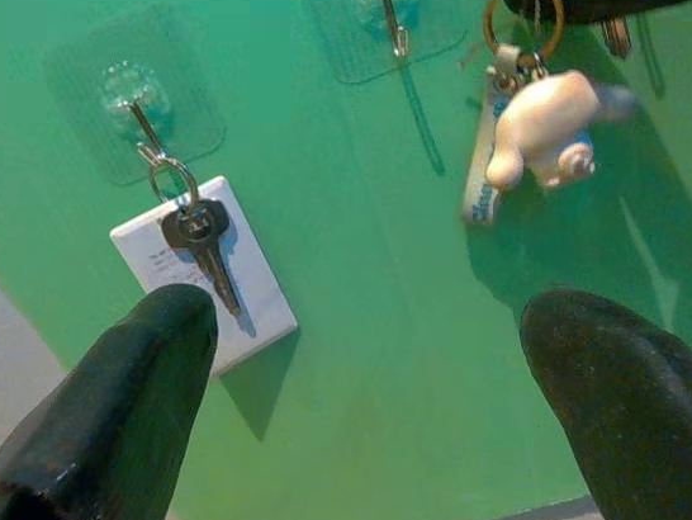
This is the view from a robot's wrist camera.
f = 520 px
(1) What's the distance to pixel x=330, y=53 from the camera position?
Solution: 18.9 cm
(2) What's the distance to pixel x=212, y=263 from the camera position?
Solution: 20.9 cm
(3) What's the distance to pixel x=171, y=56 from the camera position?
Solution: 18.2 cm
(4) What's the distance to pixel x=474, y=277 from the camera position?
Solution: 23.6 cm
